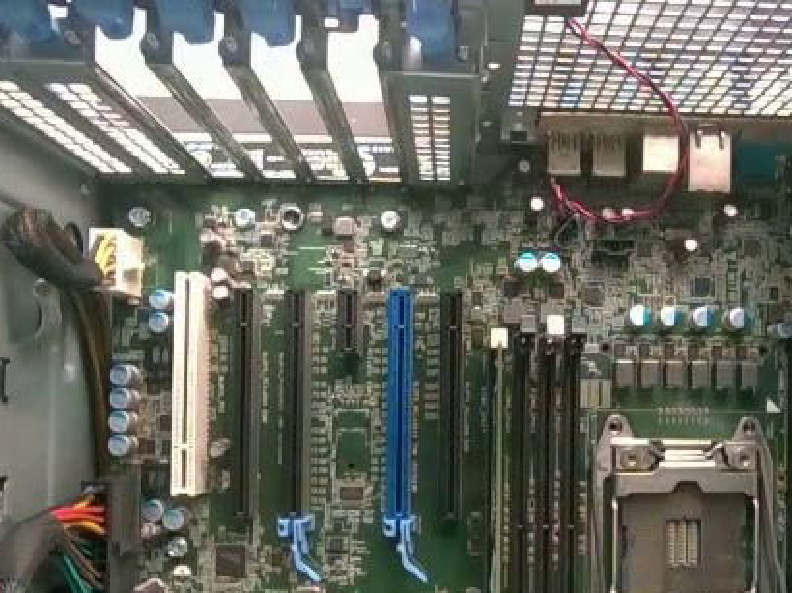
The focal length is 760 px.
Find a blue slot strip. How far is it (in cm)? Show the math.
Location: (400, 522)
Endpoints: (392, 290), (405, 568)
Span in pixels = sqrt((405 - 392)^2 + (568 - 290)^2) = 278 px
Actual span ≈ 11.0 cm
Depth = focal length * actual span / span in pixels = 760 * 11.0 / 278 = 30.1 cm
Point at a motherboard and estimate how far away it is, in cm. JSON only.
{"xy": [443, 433], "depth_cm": 30.5}
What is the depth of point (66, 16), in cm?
19.8
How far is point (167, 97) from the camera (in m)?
0.228
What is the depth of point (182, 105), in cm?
23.1
